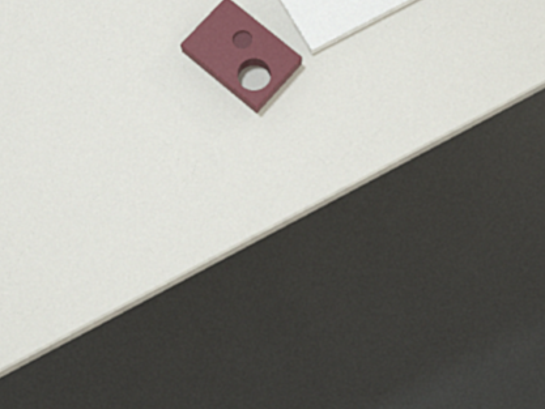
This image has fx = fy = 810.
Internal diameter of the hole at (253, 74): 27 millimetres
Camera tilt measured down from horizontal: 79°
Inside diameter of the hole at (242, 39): 16 millimetres
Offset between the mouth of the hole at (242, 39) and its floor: 4 millimetres
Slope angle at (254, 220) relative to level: 0°
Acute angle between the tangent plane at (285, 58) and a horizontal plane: 0°
